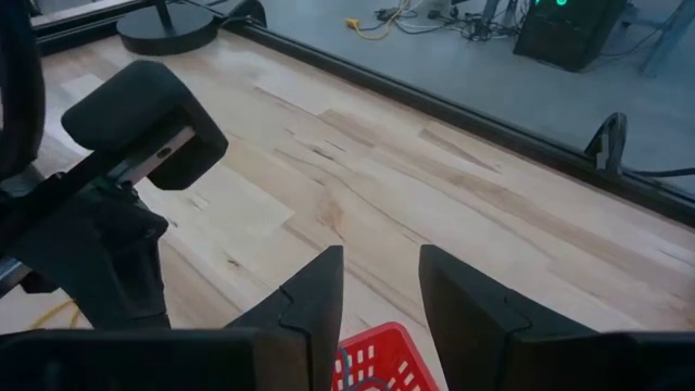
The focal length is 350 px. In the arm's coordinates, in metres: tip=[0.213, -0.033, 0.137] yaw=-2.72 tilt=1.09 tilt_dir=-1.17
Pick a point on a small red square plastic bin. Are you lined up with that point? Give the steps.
Small red square plastic bin: pixel (380, 364)
Where the gripper would land if it went straight down: (358, 375)
Offset right in the image ≈ 0.013 m
Offset up in the image ≈ 0.007 m
Image right, in the arm's axes = (cos(yaw), sin(yaw)) = (cos(-2.72), sin(-2.72)) = (-0.912, -0.409)
Image up, in the arm's axes = (-sin(yaw), cos(yaw)) = (0.409, -0.912)
Move = offset right × image right + offset up × image up = 0.013 × (-0.912, -0.409) + 0.007 × (0.409, -0.912) = (-0.009, -0.012) m
New position = tip + move = (0.213, -0.033) + (-0.009, -0.012) = (0.204, -0.045) m
Length of the move = √((-0.009)² + (-0.012)²) = 0.015 m
Lined up (within 0.02 m)? 0.015 < 0.02, so yes
